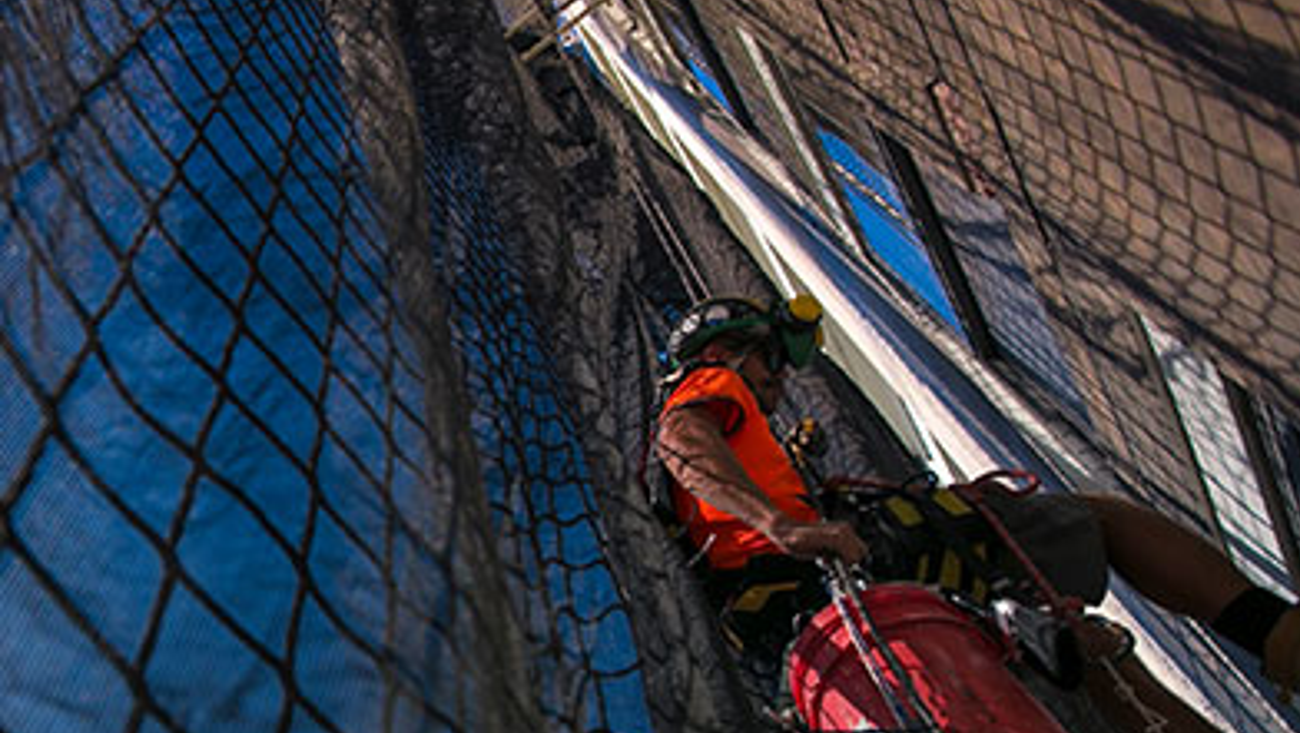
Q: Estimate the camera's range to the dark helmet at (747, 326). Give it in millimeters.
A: 2547
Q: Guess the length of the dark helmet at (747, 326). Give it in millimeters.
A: 270
